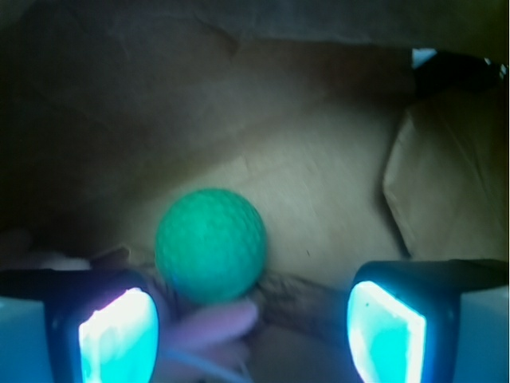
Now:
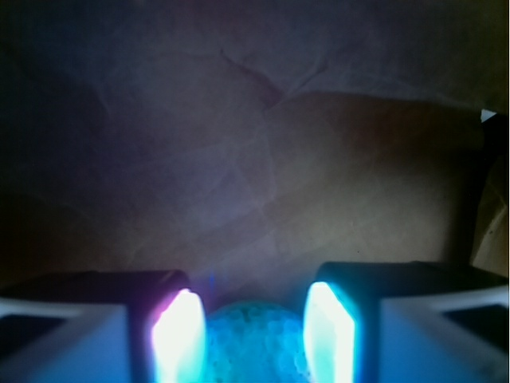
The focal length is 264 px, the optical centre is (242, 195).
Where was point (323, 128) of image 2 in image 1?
[278, 73]
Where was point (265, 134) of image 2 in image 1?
[234, 76]
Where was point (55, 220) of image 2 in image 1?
[92, 129]
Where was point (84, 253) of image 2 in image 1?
[110, 159]
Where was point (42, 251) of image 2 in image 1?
[82, 153]
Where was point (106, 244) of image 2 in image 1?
[124, 154]
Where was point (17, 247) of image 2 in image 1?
[67, 148]
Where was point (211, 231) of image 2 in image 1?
[198, 150]
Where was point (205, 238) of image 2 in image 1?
[194, 156]
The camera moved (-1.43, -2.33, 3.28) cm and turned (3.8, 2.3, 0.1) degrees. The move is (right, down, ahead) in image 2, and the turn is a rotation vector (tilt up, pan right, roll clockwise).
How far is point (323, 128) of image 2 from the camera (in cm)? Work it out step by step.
Match in image 1: (278, 73)
Lens distortion: small
Without the rotation = (278, 73) rotated by (-3.8, -2.3, -0.1) degrees = (266, 94)
Shift in x = 266 - 323 = -57 px
Pixels from centre = 266 - 242 = 24 px
Depth = (focal length * move right - pixels from centre * move ahead) / shift = (264 * (-1.43) - 24 * 3.28) / (-57) = (-377.52 - 78.72) / (-57) = -456.24 / (-57) = 8.0 cm
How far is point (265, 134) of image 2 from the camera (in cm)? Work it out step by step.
Match in image 1: (234, 76)
Lens distortion: small
Without the rotation = (234, 76) rotated by (-3.8, -2.3, -0.1) degrees = (224, 96)
Shift in x = 224 - 265 = -41 px
Pixels from centre = 224 - 242 = -18 px
Depth = (focal length * move right - pixels from centre * move ahead) / shift = (264 * (-1.43) - (-18) * 3.28) / (-41) = (-377.52 - (-59.04)) / (-41) = -318.48 / (-41) = 7.8 cm
